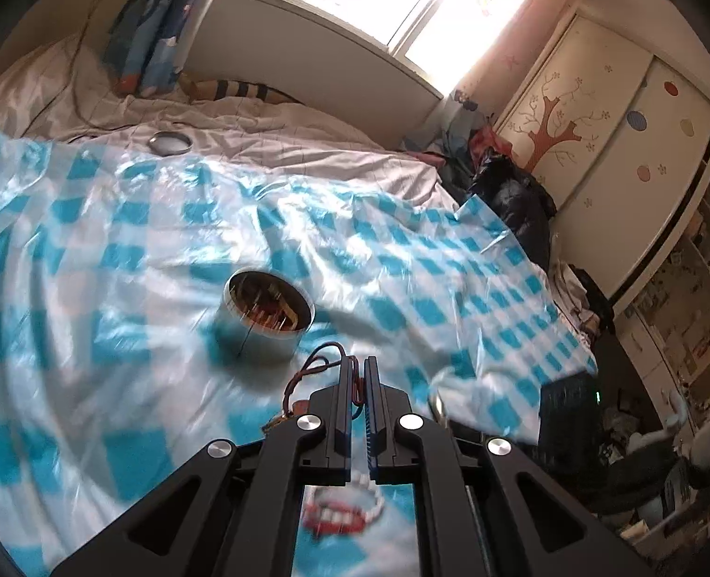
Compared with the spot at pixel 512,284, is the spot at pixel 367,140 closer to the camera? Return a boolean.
false
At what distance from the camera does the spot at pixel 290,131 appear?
around 77.2cm
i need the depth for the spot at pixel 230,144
around 57.5cm
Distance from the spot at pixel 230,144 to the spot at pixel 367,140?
around 62.2cm
